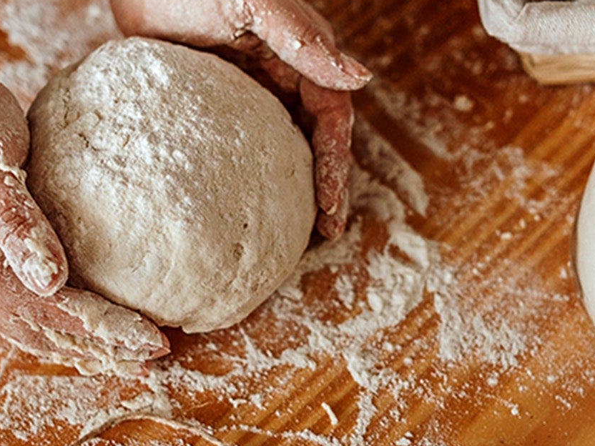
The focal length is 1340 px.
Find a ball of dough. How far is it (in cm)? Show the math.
Position in the image: (171, 181)
Endpoints: (63, 71), (274, 289)
Apparent span = √((274 − 63)² + (289 − 71)²) = 303 px
True span ≈ 16.0 cm
Distance from the camera = focal length × true span / apparent span = 1340 × 16.0 / 303 = 70.8 cm
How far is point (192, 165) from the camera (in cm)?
70.1
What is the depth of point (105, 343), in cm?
70.5
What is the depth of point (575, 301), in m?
0.74
